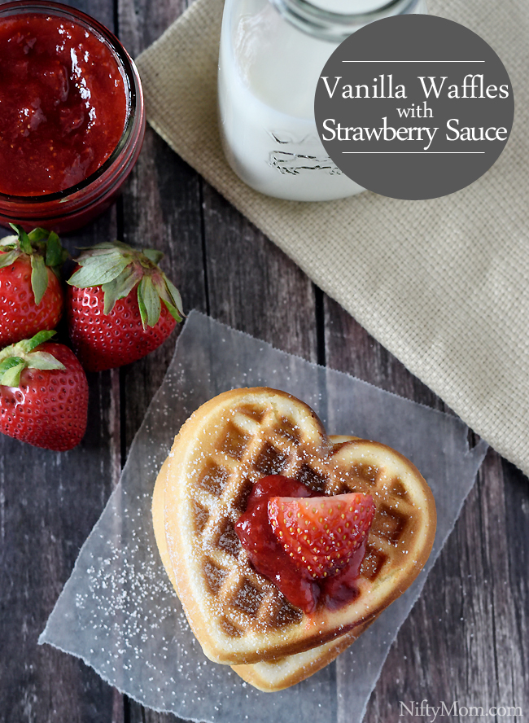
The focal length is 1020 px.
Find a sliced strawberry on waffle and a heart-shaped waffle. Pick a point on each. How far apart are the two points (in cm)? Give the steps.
Sliced strawberry on waffle: at (321, 529), depth ≈ 35.8 cm
Heart-shaped waffle: at (222, 497), depth ≈ 37.8 cm
Offset in the image plane ≈ 3.6 cm
Depth offset = 37.8 - 35.8 = 2.0 cm
Straight-line distance = sqrt(offset in the image plane^2 + depth offset^2) = sqrt(3.6^2 + 2.0^2) = 4.1 cm
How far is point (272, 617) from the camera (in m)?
0.37
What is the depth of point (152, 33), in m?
0.42
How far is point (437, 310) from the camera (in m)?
0.42
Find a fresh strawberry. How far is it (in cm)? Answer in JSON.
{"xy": [119, 304], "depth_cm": 37.8}
